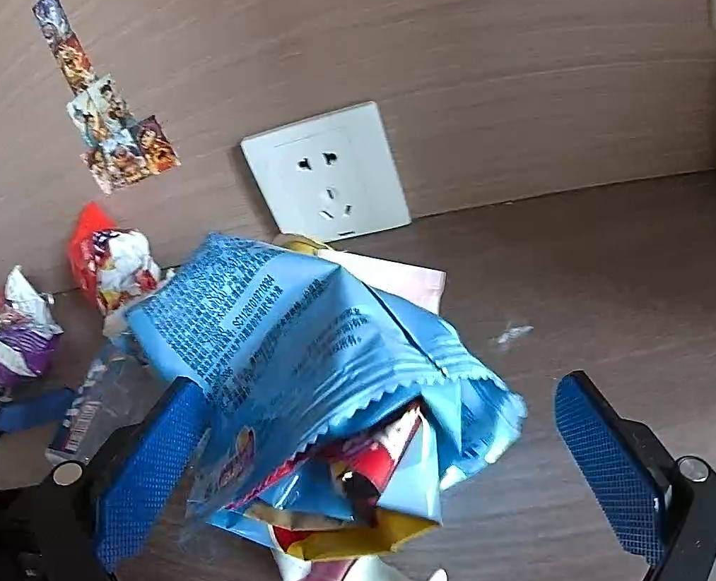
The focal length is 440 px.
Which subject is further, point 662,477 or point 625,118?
point 625,118

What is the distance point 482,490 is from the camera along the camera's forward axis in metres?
0.141

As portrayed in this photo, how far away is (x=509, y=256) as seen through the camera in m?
0.226

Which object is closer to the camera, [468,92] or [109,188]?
[468,92]

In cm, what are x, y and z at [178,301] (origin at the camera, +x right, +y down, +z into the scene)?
(-5.7, 0.4, 13.0)

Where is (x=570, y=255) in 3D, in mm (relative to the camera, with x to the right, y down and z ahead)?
(113, -18, 211)

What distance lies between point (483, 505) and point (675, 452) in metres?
0.075

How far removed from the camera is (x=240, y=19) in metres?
0.198

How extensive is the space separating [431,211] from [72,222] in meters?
0.300

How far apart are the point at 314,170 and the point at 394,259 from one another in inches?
2.79

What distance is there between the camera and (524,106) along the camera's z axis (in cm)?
21.3

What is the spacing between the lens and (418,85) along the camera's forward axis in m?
0.215

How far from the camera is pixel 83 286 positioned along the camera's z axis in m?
0.264

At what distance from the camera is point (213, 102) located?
0.234 m

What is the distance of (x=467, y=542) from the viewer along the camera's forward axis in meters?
0.128

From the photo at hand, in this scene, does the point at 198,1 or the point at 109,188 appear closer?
the point at 198,1

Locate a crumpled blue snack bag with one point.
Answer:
(311,349)

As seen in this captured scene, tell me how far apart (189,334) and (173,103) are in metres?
0.183
